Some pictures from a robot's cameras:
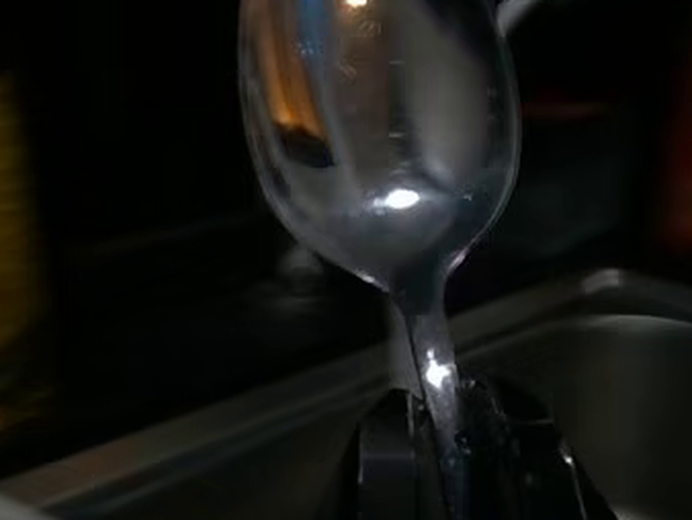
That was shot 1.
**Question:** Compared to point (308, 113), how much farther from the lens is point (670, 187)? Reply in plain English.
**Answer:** Around 46.4 cm, I think.

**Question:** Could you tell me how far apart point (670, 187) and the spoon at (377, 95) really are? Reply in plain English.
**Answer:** Straight line: 52.1 cm.

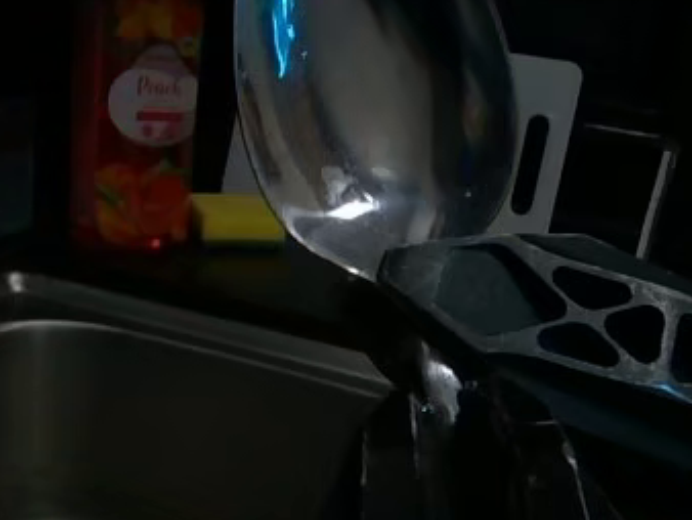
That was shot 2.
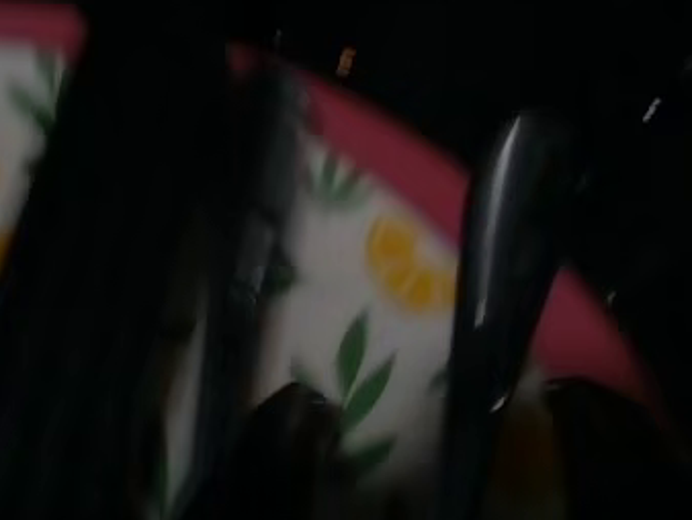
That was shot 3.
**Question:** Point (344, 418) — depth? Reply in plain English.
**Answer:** Approximately 11.2 cm.

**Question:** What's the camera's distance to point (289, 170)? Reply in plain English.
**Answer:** Depth: 13.2 cm.

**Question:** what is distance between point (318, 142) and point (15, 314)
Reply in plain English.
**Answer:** I get 5.6 cm.

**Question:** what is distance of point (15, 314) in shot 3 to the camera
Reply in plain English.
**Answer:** It's about 10.1 cm away.

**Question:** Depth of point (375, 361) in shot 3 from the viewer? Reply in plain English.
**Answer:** Close to 11.7 cm.

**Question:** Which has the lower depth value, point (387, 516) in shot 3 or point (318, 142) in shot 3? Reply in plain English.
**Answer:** Point (387, 516) in shot 3 is closest.

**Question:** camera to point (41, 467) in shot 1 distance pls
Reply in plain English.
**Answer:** That's 35.7 cm.

